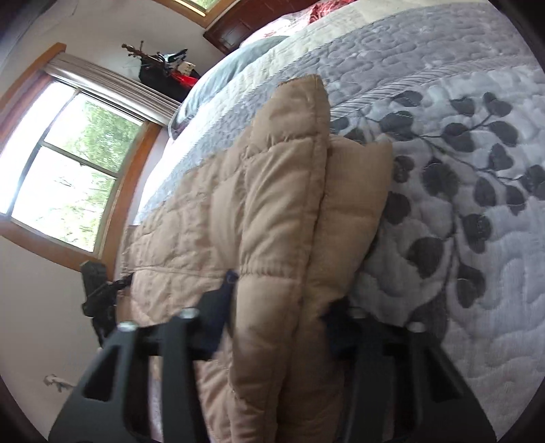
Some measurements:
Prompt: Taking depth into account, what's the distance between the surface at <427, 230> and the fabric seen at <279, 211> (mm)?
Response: 80

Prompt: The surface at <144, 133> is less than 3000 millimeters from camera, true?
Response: yes

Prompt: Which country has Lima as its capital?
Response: Peru

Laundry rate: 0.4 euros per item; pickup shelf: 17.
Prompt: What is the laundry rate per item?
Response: The laundry rate is 0.4 euros per item.

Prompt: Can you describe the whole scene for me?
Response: A crumpled beige garment or cloth lies on a patterned, quilted bed cover, with dark, blurry gripper parts close to the camera. The view is tilted, and a window with greenery outside is on the left. Other bedding and a few small items are in the background.

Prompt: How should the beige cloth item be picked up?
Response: Pinch a fold gently and lift slowly.

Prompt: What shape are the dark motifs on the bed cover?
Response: They are rounded, leaf-like shapes.

